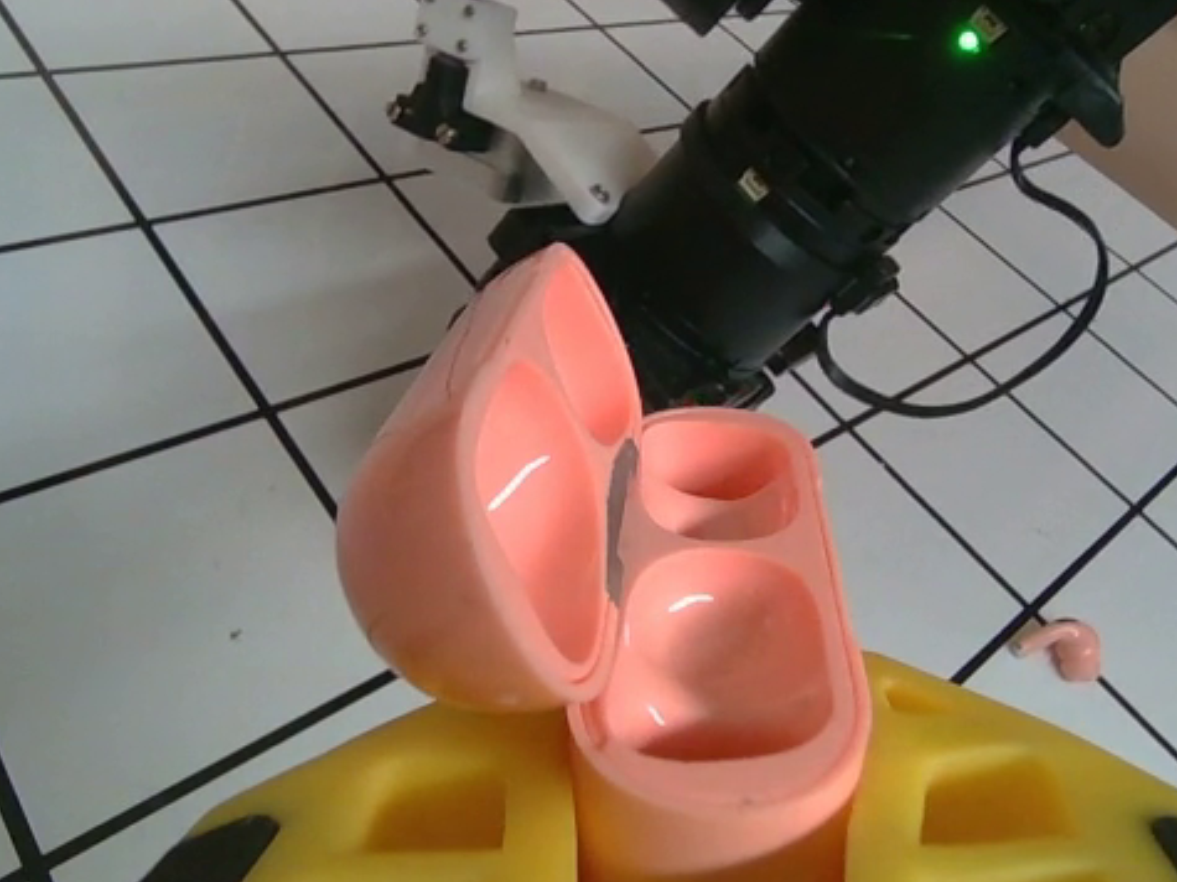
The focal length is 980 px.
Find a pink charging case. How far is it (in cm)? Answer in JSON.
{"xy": [687, 628], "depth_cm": 7.8}
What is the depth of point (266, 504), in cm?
29.5
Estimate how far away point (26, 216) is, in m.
0.34
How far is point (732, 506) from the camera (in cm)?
9.6
